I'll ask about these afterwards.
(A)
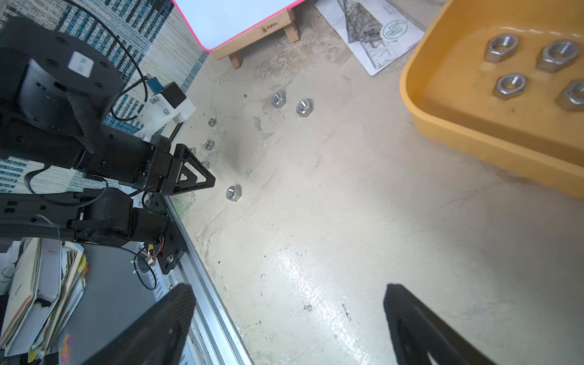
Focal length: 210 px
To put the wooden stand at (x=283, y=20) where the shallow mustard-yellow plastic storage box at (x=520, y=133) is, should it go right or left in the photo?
right
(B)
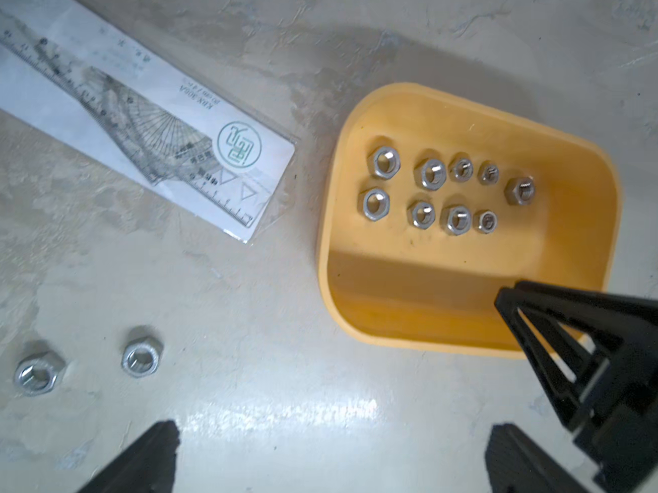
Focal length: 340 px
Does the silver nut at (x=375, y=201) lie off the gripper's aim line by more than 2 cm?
yes
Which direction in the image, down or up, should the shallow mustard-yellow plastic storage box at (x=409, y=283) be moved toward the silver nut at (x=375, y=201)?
up
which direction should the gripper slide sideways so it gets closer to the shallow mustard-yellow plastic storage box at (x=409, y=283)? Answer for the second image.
right
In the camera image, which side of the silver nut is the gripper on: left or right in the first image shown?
left
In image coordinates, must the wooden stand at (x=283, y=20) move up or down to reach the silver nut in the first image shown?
down
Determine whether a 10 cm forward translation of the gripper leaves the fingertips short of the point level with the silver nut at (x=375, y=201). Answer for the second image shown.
yes
